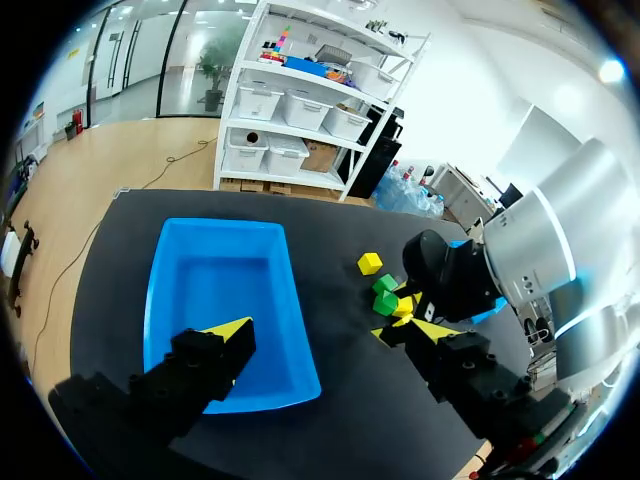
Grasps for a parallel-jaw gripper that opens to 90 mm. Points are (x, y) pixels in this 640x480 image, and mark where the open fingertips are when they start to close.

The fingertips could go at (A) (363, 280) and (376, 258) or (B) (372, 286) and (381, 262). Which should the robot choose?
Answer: A

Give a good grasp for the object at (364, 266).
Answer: [[354, 258], [380, 270]]

